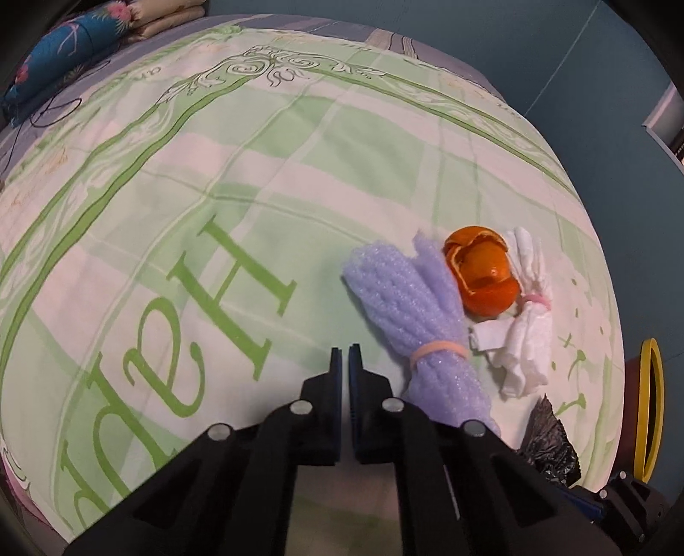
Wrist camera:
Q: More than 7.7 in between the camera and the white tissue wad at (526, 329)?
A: No
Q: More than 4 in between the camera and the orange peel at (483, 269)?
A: Yes
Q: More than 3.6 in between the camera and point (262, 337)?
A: Yes
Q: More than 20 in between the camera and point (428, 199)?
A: No
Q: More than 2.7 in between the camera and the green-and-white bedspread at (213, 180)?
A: Yes
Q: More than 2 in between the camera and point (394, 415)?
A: Yes
